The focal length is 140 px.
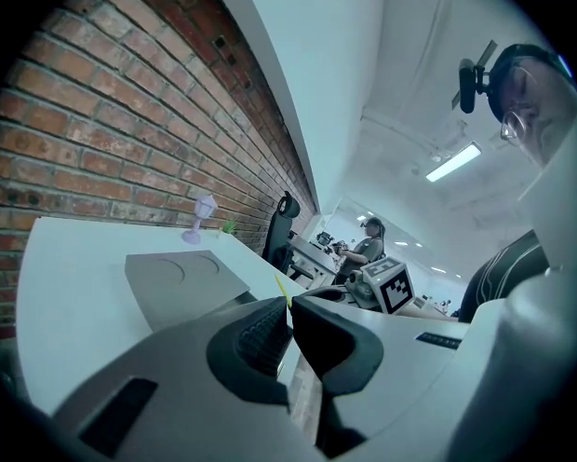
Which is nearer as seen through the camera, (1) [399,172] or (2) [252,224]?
(2) [252,224]

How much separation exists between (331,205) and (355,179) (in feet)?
2.749

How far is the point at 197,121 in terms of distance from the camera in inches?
12.86

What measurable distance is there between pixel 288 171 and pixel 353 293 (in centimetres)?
102.9

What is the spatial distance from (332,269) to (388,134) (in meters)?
2.251

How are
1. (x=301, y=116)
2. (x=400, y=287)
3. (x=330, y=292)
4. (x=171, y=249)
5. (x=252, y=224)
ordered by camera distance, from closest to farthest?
(x=400, y=287), (x=330, y=292), (x=171, y=249), (x=301, y=116), (x=252, y=224)

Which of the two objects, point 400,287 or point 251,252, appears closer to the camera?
point 400,287

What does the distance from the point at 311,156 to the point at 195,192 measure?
76.9cm

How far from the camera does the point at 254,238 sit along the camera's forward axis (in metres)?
1.185

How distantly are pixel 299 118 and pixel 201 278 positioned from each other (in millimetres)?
722

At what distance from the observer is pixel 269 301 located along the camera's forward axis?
0.317ft

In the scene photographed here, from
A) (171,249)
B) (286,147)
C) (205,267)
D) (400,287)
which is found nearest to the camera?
(400,287)

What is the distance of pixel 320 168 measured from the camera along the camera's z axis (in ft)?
4.041

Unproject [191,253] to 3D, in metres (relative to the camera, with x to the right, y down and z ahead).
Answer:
(-0.258, 0.062, 0.327)

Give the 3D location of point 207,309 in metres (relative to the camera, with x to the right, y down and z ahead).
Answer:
(-0.148, 0.144, 0.216)

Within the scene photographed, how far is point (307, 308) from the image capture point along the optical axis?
0.086 meters

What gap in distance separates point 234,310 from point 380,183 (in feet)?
12.020

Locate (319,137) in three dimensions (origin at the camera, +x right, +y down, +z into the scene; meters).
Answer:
(0.214, -0.637, 0.839)

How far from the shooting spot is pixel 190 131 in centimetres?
32.8

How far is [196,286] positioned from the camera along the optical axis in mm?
249

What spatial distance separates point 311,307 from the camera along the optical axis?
0.279ft

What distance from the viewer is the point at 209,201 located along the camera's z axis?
0.440m

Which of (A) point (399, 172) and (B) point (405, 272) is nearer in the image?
(B) point (405, 272)
